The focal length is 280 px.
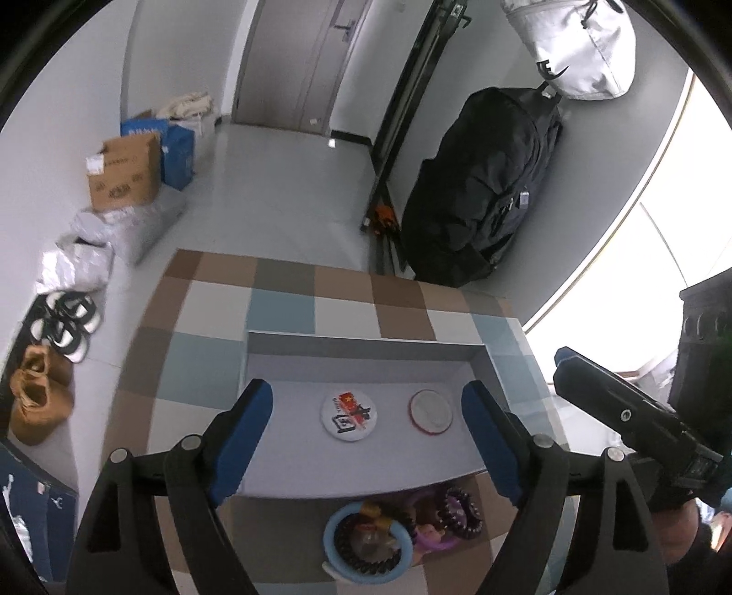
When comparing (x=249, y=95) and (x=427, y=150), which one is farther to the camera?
(x=249, y=95)

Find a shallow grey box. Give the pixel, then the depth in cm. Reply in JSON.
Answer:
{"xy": [366, 350], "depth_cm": 19.2}

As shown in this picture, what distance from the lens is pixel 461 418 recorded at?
231 mm

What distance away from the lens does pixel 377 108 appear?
186.7 centimetres

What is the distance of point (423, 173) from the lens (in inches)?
22.98

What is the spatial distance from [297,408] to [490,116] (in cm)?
52.1

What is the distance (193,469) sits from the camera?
0.056m

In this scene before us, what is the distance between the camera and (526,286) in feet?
1.522

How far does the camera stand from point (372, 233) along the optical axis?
3.865 ft

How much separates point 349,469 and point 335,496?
71mm

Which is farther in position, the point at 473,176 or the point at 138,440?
the point at 473,176

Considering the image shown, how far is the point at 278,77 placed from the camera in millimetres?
1558

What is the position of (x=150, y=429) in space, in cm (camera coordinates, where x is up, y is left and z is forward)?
(-8.3, 15.2, 14.4)

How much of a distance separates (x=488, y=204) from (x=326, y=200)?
39.95 inches

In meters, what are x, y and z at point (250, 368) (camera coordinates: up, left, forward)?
(-0.040, 0.082, 0.187)

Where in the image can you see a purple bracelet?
(453, 508)

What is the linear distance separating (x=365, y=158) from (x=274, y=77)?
104.8 centimetres

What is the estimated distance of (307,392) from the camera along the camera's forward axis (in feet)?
0.681

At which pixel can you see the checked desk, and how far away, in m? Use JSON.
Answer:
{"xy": [284, 306], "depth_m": 0.260}

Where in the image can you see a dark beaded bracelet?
(363, 549)

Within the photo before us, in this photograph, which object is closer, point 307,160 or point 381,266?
point 381,266

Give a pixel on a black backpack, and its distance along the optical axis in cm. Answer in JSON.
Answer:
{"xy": [485, 182], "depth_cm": 40.0}
